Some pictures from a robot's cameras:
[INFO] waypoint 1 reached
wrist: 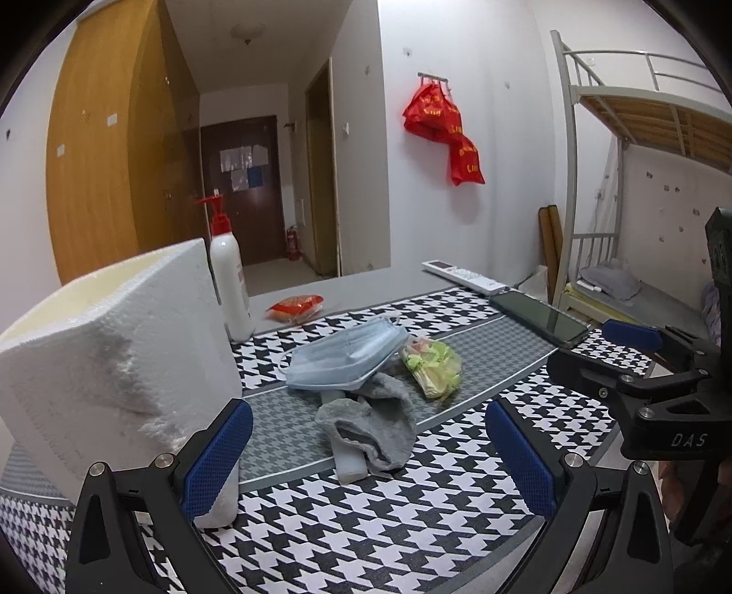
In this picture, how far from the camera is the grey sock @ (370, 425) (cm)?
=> 21.1 cm
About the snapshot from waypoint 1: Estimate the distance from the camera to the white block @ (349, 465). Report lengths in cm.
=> 18.4 cm
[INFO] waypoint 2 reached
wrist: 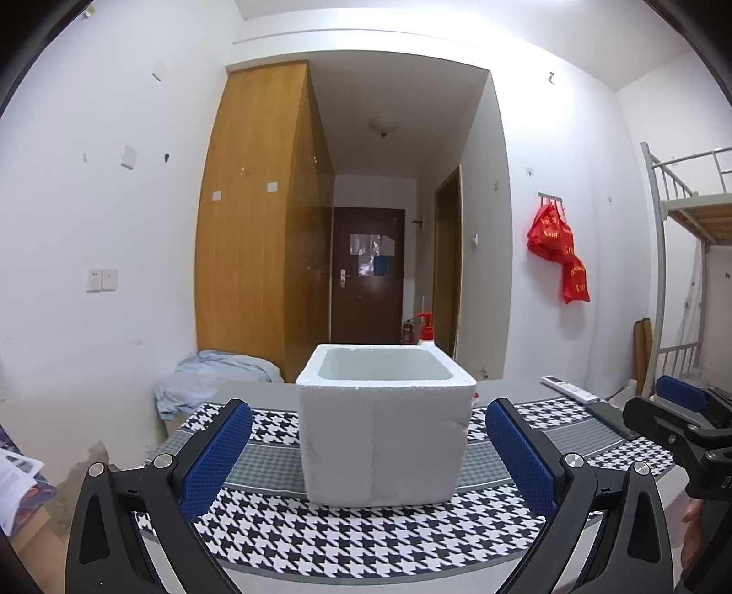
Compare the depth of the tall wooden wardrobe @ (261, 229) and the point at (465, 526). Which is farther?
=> The tall wooden wardrobe @ (261, 229)
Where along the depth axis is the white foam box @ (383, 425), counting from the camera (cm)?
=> 25.6 cm
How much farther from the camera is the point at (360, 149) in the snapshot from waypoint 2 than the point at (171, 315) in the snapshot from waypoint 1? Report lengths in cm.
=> 281.0 cm
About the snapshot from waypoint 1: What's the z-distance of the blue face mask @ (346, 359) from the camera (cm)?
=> 22.6 cm
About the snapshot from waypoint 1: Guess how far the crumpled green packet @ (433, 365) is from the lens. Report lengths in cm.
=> 25.4 cm
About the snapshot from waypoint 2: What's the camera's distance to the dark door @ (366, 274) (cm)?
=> 403.3 cm
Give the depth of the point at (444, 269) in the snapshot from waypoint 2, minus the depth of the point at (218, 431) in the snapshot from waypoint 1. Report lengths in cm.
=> 283.0 cm
